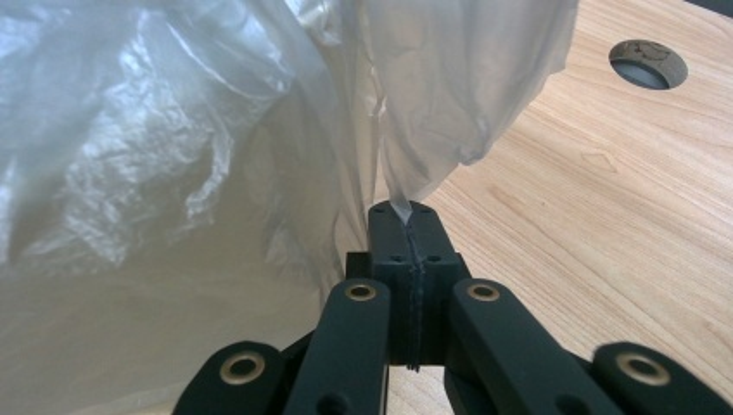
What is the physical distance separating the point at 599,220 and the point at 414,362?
0.169 m

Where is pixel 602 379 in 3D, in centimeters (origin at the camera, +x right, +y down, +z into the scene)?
(3.4, 2.5, 5.3)

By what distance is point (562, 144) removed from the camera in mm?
227

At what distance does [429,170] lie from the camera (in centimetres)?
12.6

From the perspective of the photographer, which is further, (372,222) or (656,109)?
(656,109)

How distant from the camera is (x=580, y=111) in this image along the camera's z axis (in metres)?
0.239

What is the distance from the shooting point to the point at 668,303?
0.180 m

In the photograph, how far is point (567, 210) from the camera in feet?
0.673

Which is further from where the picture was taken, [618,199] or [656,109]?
[656,109]

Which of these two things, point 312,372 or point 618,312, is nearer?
point 312,372

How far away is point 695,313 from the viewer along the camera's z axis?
0.583ft

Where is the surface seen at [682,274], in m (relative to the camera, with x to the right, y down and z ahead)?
(0.159, 0.033, 0.187)

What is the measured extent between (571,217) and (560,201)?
0.034ft

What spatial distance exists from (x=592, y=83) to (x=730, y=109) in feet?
0.270

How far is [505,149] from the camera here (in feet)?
0.741

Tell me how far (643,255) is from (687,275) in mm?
21

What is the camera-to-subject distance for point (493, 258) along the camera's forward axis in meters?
0.193

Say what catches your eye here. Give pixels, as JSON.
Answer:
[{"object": "film", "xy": [173, 173]}]
